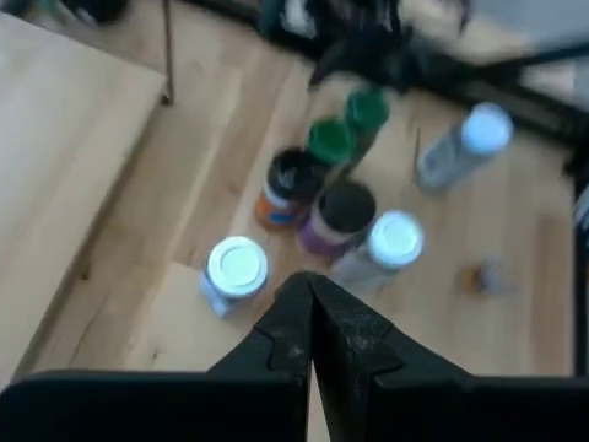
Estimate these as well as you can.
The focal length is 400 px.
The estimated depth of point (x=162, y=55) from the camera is 473 millimeters.
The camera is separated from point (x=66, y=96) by 377 millimeters.
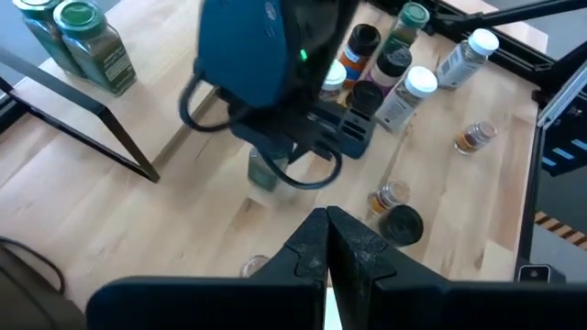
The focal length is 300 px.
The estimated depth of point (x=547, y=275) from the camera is 395 millimeters.
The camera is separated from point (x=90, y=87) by 377 millimeters.
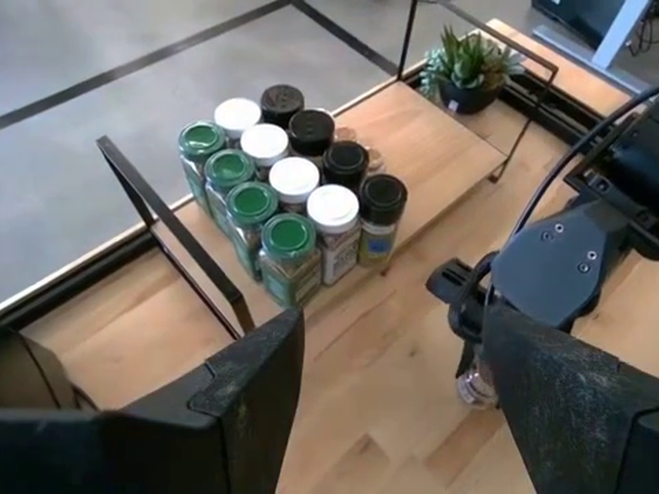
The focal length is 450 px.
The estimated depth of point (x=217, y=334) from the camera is 479 millimeters.
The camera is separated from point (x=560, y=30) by 2224 millimeters.
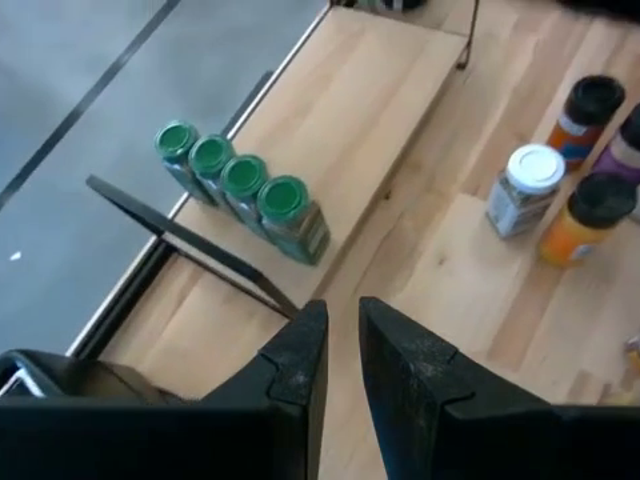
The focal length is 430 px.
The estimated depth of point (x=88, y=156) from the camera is 1694 millimeters.
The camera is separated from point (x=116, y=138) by 1707 millimeters.
